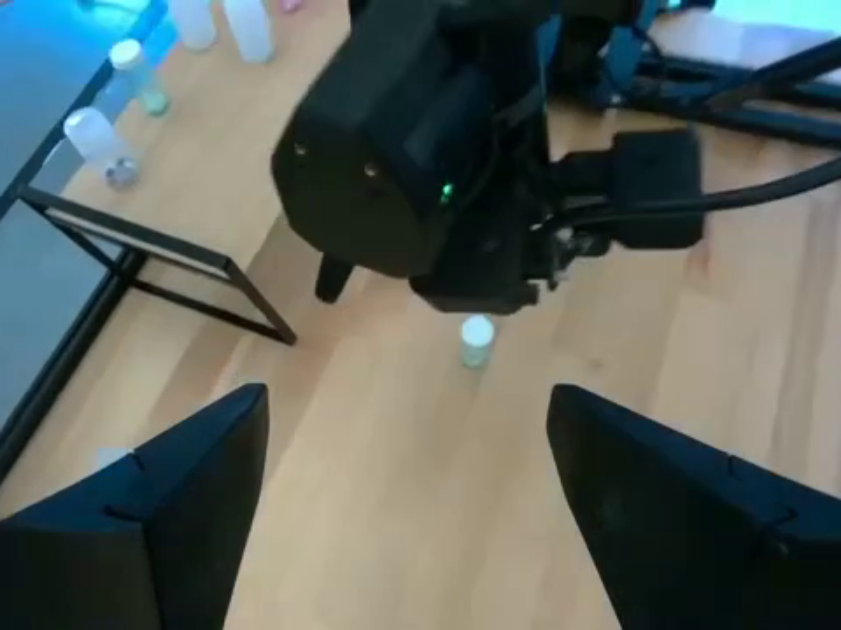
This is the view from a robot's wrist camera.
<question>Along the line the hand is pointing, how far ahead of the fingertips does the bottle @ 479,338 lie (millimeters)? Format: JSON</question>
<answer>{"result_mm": 337}</answer>
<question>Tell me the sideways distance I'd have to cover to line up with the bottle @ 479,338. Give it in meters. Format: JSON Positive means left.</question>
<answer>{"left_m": -0.090}</answer>
